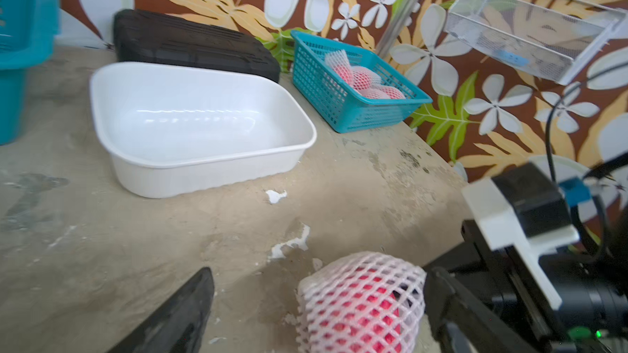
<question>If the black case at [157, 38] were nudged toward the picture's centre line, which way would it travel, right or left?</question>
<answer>right</answer>
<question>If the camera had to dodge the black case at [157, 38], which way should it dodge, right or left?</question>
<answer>right</answer>
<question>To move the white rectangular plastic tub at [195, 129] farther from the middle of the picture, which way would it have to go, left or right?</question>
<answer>left</answer>
